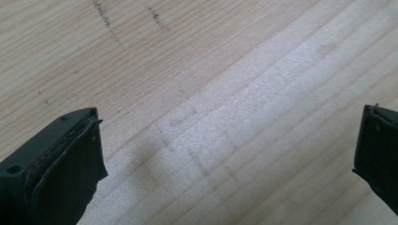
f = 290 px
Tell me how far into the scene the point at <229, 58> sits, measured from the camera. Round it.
13 centimetres

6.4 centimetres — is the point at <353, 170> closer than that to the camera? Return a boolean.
False

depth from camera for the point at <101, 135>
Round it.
13 centimetres

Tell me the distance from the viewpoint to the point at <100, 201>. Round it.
12 centimetres

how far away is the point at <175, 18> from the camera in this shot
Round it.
14 centimetres

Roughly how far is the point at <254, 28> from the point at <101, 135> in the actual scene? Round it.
8 centimetres

